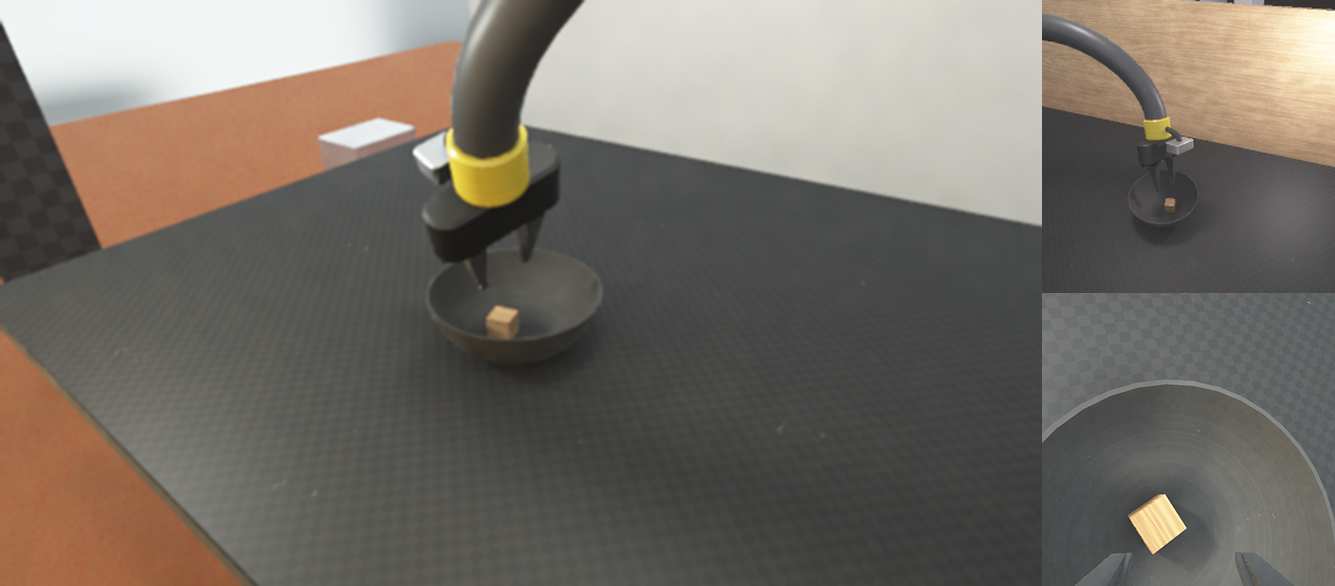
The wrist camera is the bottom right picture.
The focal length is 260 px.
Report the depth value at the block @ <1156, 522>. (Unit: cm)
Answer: roughly 16.8 centimeters
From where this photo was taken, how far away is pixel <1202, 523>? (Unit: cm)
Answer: roughly 20.3 centimeters
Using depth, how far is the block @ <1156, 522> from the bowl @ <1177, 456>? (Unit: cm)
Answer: roughly 5.3 centimeters
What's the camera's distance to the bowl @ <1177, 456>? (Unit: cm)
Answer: roughly 20.0 centimeters
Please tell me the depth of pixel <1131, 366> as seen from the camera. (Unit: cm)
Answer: roughly 21.7 centimeters
